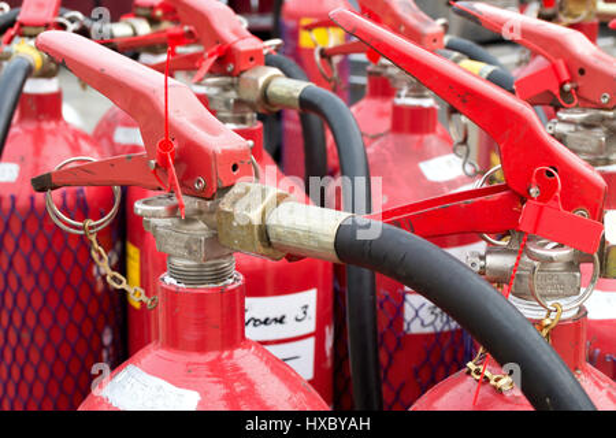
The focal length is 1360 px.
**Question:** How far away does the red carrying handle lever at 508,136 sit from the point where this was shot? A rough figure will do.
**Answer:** About 890 mm

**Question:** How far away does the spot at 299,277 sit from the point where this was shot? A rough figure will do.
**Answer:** About 1279 mm

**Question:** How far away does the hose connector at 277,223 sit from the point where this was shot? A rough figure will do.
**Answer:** About 838 mm

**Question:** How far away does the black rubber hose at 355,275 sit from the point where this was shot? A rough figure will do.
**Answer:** About 1132 mm

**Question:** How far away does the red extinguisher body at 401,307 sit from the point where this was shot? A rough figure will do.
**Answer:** About 1366 mm

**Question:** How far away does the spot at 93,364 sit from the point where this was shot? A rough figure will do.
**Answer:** About 1462 mm

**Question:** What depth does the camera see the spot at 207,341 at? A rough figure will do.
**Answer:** About 923 mm

